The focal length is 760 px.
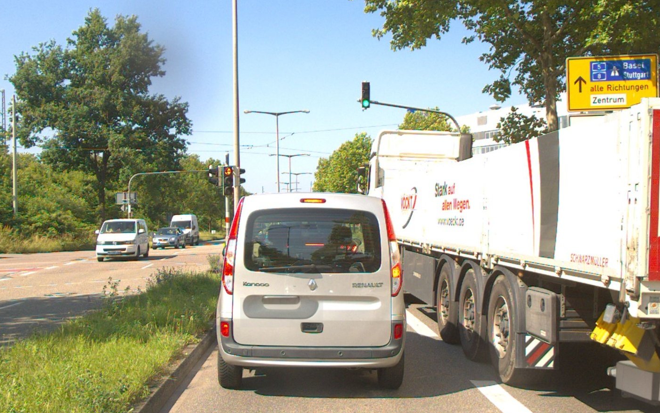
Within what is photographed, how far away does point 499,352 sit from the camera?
24.9ft

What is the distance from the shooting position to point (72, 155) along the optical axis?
76.6 metres

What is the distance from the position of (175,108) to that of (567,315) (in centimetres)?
7229

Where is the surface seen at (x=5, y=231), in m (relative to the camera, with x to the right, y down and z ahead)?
(-20.11, 1.46, 46.17)

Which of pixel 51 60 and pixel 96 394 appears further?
pixel 51 60

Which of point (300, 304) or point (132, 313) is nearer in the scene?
point (300, 304)

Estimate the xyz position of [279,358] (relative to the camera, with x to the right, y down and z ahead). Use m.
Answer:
(-0.44, 1.26, 6.57)

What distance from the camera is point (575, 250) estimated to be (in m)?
5.64

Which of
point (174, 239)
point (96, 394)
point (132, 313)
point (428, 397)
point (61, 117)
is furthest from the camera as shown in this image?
point (61, 117)

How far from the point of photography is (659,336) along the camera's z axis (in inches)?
202

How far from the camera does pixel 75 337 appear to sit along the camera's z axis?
780 cm

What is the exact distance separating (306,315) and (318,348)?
30cm

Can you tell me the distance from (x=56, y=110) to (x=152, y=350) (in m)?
64.5

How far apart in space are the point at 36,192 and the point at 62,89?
14.1 metres

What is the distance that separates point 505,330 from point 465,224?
159cm

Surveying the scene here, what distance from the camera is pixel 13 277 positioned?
2604 cm

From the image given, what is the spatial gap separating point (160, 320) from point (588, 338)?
546 cm

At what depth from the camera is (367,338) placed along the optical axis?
665cm

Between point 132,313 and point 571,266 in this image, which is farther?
point 132,313

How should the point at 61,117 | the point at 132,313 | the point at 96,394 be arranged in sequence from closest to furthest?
the point at 96,394 < the point at 132,313 < the point at 61,117

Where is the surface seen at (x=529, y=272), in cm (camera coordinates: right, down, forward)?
(185, 59, 710)

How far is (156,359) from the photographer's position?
688cm

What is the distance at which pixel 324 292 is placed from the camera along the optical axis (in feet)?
21.7
